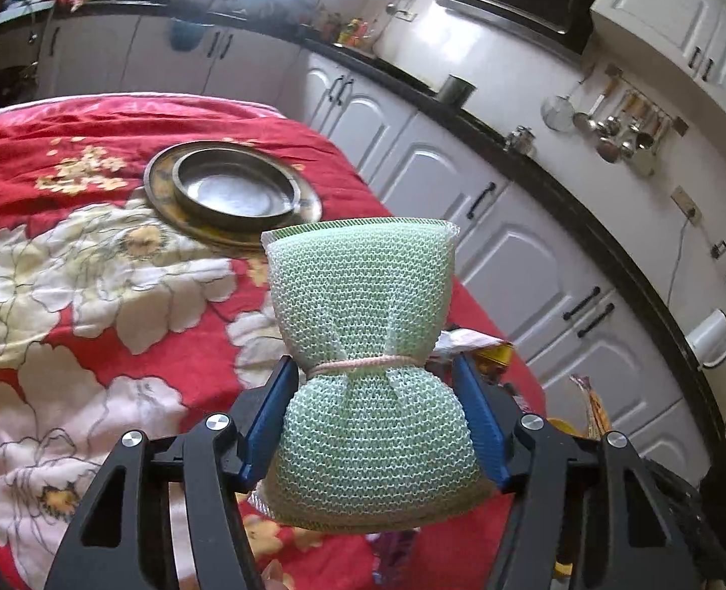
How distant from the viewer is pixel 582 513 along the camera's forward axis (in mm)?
51

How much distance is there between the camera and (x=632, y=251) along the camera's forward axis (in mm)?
883

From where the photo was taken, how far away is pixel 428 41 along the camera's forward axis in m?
1.266

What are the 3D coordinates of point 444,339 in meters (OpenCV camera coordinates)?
(0.066, 0.036, 0.244)

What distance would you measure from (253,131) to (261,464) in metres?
0.460

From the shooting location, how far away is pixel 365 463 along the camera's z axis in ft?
0.282

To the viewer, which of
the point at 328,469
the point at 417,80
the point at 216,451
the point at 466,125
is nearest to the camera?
the point at 216,451

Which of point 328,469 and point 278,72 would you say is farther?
point 278,72

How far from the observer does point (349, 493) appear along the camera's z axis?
82 mm

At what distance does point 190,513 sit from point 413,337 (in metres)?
0.086

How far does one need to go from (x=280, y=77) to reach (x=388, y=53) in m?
0.725

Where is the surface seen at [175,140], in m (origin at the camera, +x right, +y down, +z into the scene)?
(-0.229, -0.185, 0.290)

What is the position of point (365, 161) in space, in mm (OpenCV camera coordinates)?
(6, -485, 1051)

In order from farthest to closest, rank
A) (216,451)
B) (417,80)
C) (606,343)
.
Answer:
(417,80) → (606,343) → (216,451)

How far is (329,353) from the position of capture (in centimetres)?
10.3

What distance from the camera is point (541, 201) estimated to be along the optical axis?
66.4 cm

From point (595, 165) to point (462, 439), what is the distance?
1.370 metres

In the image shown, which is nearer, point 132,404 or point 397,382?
point 397,382

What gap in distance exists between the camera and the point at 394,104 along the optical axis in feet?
2.992

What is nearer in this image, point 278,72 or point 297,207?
point 297,207

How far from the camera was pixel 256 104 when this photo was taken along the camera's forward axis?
551mm

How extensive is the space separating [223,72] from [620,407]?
6.336 ft

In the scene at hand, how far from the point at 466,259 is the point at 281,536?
84.9 cm
